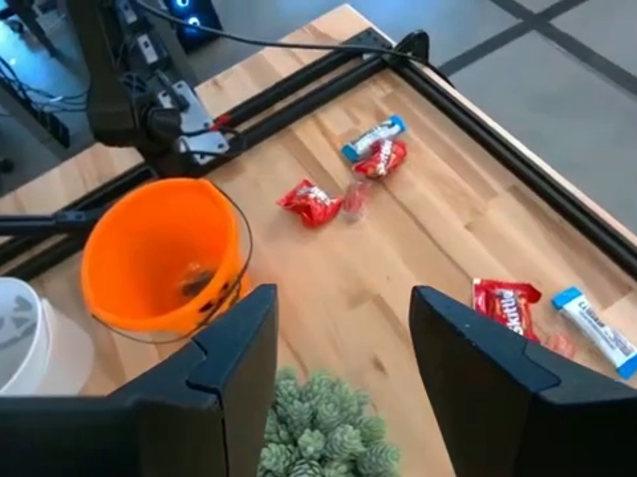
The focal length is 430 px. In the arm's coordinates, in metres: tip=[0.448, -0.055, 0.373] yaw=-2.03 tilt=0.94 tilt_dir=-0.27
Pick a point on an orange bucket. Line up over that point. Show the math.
Orange bucket: at (165, 233)
Going straight down, the gripper lands at: (418, 450)
Gap right in the image ≈ -0.260 m
Gap up in the image ≈ 0.223 m
Image right, in the arm's axes = (cos(yaw), sin(yaw)) = (cos(-2.03), sin(-2.03)) = (-0.443, -0.896)
Image up, in the arm's axes = (-sin(yaw), cos(yaw)) = (0.896, -0.443)
Move = gap right × image right + gap up × image up = -0.260 × (-0.443, -0.896) + 0.223 × (0.896, -0.443) = (0.315, 0.134) m
New position = tip + move = (0.448, -0.055) + (0.315, 0.134) = (0.763, 0.079) m
Distance to move = √(0.315² + 0.134²) = 0.342 m
Lined up before moving (within 0.02 m)? 0.342 ≥ 0.02, so no
